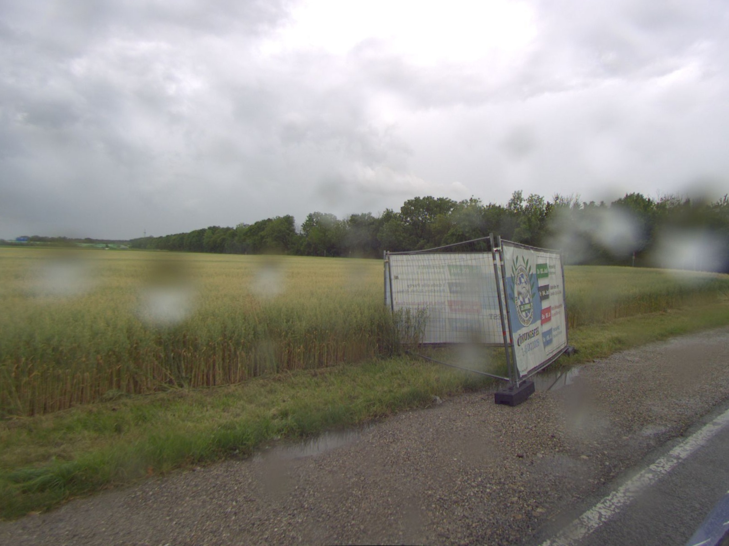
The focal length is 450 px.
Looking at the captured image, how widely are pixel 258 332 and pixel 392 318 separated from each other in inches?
97.6

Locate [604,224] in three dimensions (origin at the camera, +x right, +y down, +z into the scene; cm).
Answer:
(3816, -738, 7050)

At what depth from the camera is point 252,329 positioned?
6.71 m

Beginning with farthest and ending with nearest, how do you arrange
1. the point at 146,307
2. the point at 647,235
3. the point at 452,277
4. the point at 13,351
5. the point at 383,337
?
the point at 647,235 → the point at 452,277 → the point at 383,337 → the point at 146,307 → the point at 13,351

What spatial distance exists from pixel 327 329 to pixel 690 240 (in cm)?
7133

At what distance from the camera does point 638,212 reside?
67.3m

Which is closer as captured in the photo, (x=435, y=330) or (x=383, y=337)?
(x=383, y=337)

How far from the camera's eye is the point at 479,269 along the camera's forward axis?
8.65 m

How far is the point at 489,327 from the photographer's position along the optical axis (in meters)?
8.77

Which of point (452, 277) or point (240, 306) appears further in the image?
point (452, 277)

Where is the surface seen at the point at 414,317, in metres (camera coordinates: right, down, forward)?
(1.00, 0.85, 8.89)

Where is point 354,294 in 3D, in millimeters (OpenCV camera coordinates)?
(-209, 459, 10060)

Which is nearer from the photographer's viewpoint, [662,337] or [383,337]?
[383,337]

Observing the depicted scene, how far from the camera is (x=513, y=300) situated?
5820mm

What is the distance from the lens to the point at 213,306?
7507 mm

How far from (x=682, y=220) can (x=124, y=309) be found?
250 ft

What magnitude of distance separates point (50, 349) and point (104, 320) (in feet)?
3.48

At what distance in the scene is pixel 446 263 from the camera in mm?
8847

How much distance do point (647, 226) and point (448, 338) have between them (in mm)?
70986

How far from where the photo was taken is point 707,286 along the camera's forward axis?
19.2 metres

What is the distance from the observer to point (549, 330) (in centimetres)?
708

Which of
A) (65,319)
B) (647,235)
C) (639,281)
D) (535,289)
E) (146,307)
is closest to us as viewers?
(65,319)

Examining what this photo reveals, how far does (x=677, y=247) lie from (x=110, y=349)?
76044 mm
